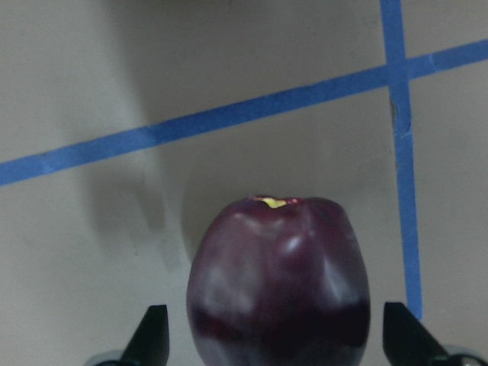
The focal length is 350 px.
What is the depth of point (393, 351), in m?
0.14
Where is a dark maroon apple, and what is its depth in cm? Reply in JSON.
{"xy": [278, 275], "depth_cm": 13.9}
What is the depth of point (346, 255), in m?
0.15
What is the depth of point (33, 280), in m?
0.17
